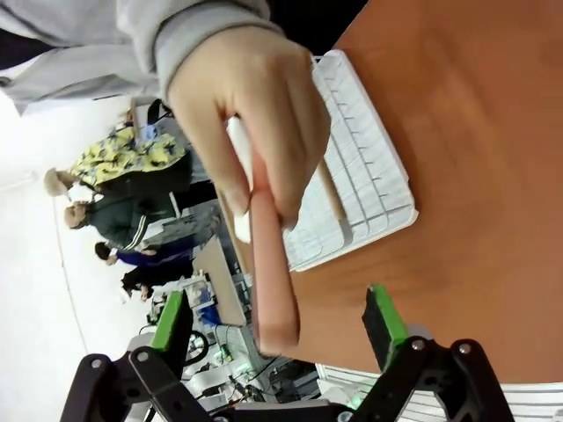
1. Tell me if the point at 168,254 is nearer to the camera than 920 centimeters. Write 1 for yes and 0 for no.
1
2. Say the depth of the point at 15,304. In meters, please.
Somewhere near 3.425 meters.
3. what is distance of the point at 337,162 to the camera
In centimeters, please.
I'd estimate 56.4 centimeters.
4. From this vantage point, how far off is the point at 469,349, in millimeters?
Approximately 88 millimeters.
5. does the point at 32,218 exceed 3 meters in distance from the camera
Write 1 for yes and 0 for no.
1
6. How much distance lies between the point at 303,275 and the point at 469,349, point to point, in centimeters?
Looks like 69.4 centimeters.
